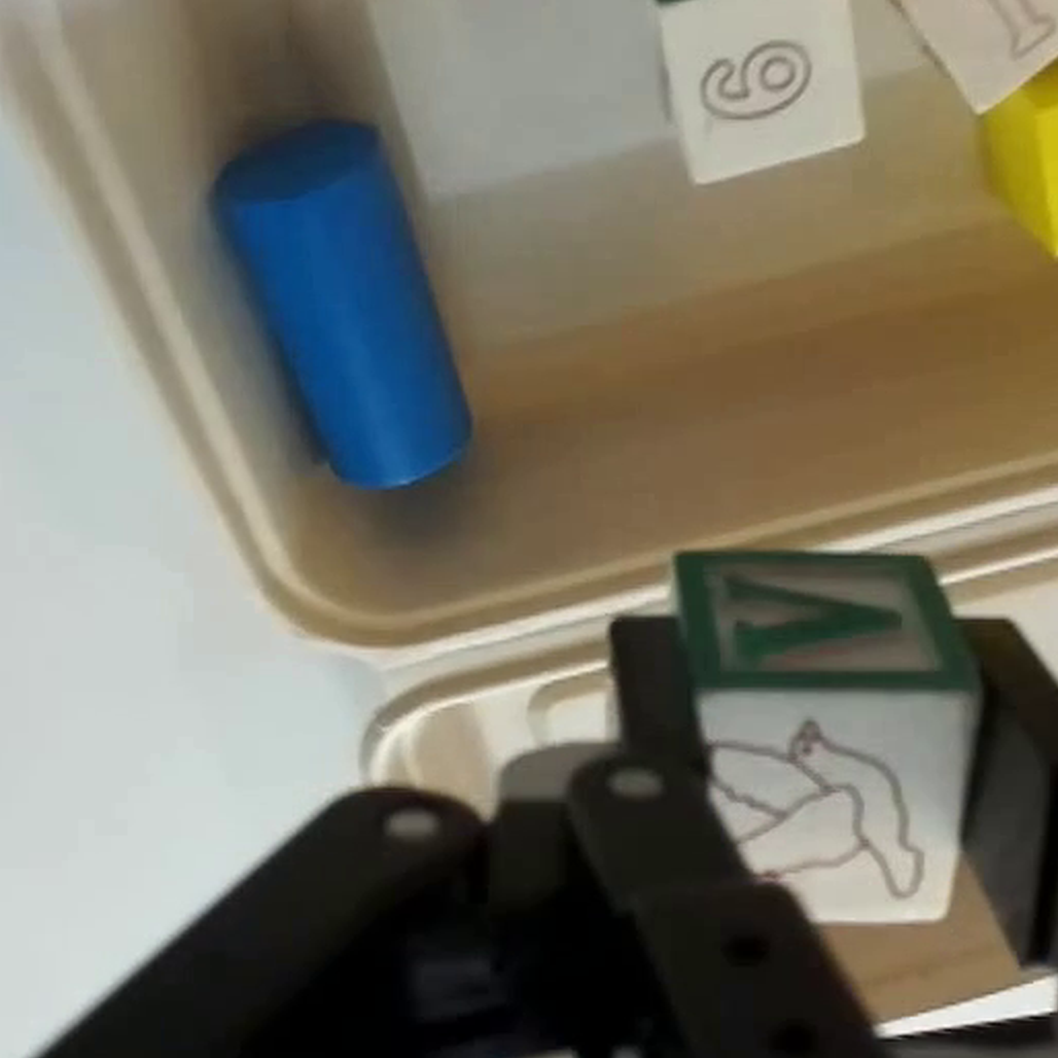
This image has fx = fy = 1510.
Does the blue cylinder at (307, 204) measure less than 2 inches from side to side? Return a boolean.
true
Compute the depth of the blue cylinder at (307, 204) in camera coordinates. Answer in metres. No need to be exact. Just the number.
0.24
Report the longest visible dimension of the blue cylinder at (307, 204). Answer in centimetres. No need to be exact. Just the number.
6
